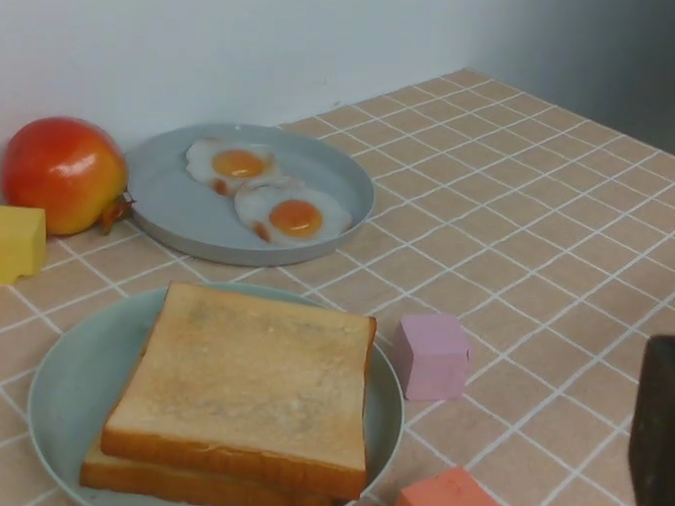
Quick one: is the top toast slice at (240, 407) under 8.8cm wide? No
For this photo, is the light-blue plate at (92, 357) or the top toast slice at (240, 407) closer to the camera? Of the light-blue plate at (92, 357) and the top toast slice at (240, 407), the camera is closer to the top toast slice.
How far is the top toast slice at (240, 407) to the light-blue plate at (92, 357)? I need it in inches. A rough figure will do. The vector from the top toast slice at (240, 407) to the light-blue plate at (92, 357) has a length of 5in.
